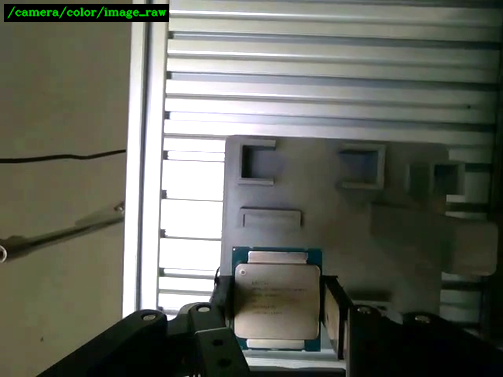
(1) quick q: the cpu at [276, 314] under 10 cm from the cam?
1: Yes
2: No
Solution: 2
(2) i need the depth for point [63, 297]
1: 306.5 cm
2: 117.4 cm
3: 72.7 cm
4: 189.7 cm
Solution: 2
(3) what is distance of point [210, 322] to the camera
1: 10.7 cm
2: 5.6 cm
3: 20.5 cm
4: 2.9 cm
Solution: 1
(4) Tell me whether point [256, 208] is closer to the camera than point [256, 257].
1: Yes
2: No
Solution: 2
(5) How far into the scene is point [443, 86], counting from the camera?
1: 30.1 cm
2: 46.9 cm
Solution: 1
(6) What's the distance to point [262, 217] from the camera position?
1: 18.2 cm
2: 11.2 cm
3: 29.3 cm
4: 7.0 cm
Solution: 3
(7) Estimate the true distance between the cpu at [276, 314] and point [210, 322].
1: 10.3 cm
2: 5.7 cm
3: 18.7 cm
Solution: 2
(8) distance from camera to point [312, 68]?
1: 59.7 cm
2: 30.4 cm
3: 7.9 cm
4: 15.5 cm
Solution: 2
